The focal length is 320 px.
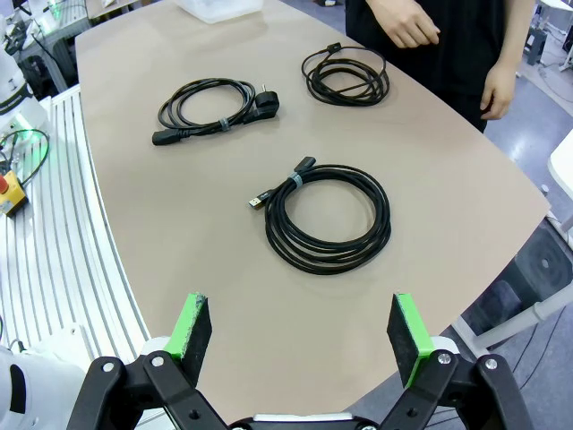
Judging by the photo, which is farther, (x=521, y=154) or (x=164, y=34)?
(x=521, y=154)

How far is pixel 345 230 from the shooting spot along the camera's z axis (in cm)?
39.0

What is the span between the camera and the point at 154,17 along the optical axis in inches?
30.44

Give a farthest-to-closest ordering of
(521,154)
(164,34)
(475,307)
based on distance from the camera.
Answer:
(521,154), (475,307), (164,34)

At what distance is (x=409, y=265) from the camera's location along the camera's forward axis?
36.5cm

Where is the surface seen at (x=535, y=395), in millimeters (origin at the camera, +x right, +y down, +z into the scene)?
(1064, 737, 939)

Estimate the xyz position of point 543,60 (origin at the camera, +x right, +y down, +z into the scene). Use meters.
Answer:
(3.146, -1.993, 2.676)

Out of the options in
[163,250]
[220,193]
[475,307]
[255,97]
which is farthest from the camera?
[475,307]

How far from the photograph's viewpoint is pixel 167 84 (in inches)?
22.10

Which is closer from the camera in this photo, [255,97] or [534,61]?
[255,97]

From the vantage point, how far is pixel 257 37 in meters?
0.659

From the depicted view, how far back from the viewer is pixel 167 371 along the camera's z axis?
0.085 meters

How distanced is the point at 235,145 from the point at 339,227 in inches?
7.84

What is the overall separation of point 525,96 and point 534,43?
3.740ft

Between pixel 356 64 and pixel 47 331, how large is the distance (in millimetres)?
768

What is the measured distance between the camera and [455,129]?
49.5 cm

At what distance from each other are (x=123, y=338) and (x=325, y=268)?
0.346 meters

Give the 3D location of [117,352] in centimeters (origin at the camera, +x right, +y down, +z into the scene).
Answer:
(-27.0, 20.6, 43.7)

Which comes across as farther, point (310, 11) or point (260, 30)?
point (310, 11)

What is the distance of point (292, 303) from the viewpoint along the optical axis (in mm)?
342

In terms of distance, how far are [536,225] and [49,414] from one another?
28.85 inches

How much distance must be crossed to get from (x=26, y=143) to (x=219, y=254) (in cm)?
78.8

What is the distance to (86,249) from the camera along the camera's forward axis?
1.758 ft
